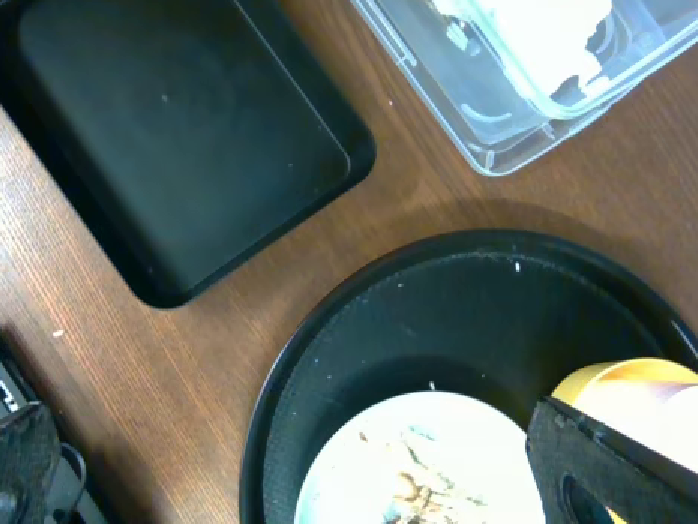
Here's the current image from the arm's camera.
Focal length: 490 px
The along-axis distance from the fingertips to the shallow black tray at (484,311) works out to 239 millimetres.
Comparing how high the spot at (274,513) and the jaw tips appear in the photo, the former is lower.
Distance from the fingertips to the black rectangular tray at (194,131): 300 millimetres.
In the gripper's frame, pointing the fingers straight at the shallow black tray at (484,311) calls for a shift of 140 millimetres to the right and 126 millimetres down.
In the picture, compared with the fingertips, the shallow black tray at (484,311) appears higher.
